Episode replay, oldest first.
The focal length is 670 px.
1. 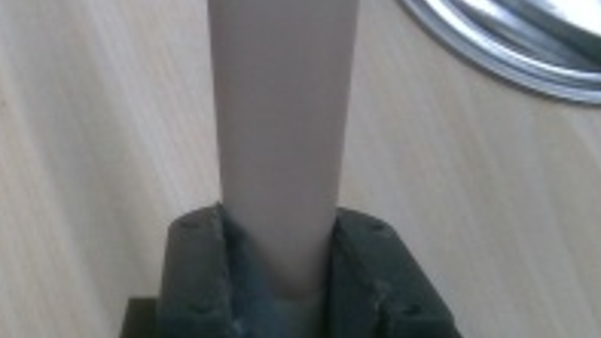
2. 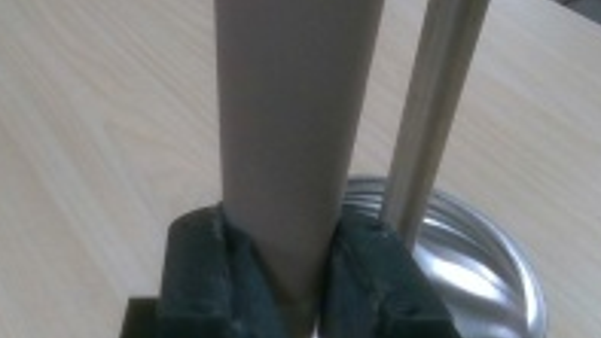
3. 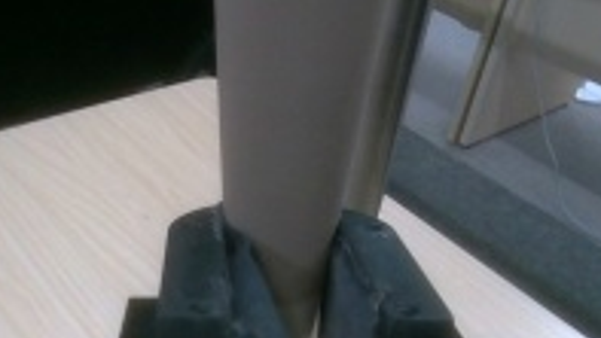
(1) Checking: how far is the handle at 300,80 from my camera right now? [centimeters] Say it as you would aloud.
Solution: eight centimetres
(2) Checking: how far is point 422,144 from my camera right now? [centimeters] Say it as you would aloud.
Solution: two hundred nine centimetres
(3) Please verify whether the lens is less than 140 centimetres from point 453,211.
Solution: no
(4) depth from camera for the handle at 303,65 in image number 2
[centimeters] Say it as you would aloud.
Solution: eight centimetres
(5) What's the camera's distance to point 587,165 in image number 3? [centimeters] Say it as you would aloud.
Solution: two hundred fourteen centimetres
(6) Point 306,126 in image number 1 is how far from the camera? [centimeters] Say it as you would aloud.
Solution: eight centimetres
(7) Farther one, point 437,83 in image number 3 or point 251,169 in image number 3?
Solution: point 437,83 in image number 3
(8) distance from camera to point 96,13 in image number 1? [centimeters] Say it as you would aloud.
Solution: nineteen centimetres
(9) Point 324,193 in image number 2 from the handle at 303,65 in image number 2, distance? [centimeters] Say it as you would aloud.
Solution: two centimetres
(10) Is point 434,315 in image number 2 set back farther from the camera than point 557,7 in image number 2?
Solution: no
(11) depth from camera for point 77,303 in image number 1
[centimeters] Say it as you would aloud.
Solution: seventeen centimetres
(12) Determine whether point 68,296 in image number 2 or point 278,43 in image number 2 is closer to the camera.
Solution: point 278,43 in image number 2
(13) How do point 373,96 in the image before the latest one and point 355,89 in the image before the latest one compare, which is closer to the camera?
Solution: point 355,89 in the image before the latest one
